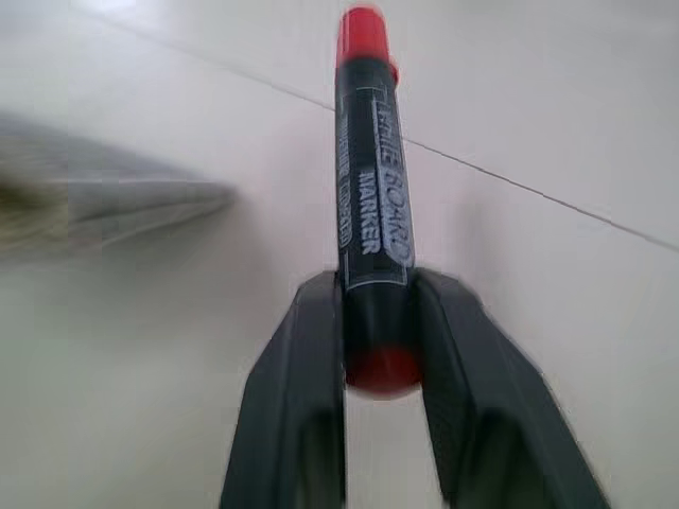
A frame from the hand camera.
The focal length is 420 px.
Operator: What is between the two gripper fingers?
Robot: A whiteboard marker is between the gripper fingers.
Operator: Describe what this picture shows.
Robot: A dark two-fingered gripper holds a black and red marker above a pale surface with a thin dark line across it, and a blurry greyish object sits off to one side.
Operator: Along the viewing direction, how far away is the spot at pixel <341, 165>?
Robot: around 0.105 metres
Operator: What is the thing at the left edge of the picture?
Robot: It is a blurry grey object with a pointed end and a brownish-yellow patch.
Operator: Out of the red marker at <368, 180> and the spot at pixel <501, 336>, which one is the farther away?
Robot: the red marker at <368, 180>
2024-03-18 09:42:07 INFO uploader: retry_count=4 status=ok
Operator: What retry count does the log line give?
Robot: 4 retries
